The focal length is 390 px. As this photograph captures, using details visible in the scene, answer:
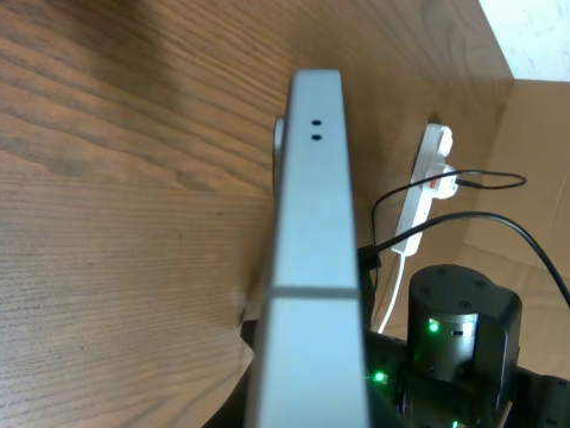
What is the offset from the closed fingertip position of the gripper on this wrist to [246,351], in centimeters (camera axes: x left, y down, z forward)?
(4.3, 10.7, 30.3)

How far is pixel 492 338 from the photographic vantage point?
8.84 inches

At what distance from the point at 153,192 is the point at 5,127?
0.298ft

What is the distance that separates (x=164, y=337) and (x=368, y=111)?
1.046ft

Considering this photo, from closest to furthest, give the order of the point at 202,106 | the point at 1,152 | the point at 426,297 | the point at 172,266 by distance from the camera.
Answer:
the point at 1,152 → the point at 426,297 → the point at 202,106 → the point at 172,266

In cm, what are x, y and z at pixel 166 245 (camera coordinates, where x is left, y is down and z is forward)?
(8.6, 2.3, 28.7)

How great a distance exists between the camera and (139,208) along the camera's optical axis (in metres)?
0.261

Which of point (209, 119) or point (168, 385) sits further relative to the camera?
point (168, 385)

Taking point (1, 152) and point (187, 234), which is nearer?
point (1, 152)

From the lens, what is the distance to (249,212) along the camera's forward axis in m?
0.343

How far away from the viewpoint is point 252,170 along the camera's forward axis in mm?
329

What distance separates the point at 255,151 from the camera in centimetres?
32.7

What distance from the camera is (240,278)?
0.359 metres

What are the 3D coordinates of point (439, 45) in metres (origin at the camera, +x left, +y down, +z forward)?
(-0.221, -0.240, 0.537)

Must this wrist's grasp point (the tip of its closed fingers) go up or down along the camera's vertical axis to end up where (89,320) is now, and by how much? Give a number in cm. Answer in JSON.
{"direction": "down", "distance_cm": 3.6}

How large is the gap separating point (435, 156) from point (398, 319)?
0.306 meters

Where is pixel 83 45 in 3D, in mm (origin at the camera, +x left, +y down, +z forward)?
(107, -89, 209)

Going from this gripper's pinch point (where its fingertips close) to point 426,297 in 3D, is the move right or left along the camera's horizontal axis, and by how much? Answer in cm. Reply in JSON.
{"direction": "right", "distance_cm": 8.8}

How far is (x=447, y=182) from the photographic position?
0.558 meters

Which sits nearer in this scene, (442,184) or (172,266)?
(172,266)

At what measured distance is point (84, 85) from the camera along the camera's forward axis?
0.704 feet

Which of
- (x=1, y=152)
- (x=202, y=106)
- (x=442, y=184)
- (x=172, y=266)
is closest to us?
(x=1, y=152)

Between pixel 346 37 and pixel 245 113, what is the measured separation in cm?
14.6

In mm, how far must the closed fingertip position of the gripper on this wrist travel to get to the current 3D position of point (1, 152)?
187

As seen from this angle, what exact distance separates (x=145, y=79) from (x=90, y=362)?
7.53 inches

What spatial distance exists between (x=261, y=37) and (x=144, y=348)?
0.254 meters

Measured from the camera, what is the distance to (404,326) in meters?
0.737
